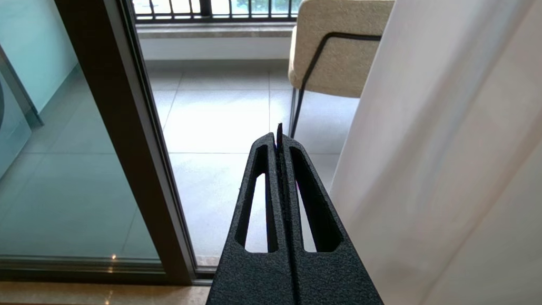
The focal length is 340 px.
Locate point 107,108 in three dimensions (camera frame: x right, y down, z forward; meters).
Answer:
(-0.327, -0.088, 0.661)

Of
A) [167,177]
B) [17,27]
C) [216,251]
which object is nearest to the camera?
[17,27]

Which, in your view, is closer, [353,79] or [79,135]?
[79,135]

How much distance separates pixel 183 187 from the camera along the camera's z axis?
5.187ft

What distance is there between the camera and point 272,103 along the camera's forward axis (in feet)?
6.811

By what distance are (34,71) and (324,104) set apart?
1662mm

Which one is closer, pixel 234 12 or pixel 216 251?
pixel 216 251

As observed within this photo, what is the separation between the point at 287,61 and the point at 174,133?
98.9cm

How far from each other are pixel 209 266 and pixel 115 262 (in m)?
0.342

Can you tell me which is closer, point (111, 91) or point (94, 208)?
point (111, 91)

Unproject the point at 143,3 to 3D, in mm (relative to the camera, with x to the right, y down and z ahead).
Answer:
(-823, -949, 2151)

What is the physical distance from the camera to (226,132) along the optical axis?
1875mm

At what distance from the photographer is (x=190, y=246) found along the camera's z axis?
3.831ft

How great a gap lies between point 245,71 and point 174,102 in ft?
1.802

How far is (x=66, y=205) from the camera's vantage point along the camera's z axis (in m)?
0.921

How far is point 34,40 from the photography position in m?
0.575

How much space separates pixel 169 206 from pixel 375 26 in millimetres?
955

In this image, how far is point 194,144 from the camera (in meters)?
1.798

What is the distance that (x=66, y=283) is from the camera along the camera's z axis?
1192mm

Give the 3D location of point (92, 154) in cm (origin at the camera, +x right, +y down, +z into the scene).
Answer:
(-42.4, 0.4, 77.9)

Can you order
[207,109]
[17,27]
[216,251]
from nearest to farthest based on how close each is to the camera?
[17,27] → [216,251] → [207,109]

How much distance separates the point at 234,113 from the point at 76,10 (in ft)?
4.863

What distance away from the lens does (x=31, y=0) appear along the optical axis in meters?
0.526
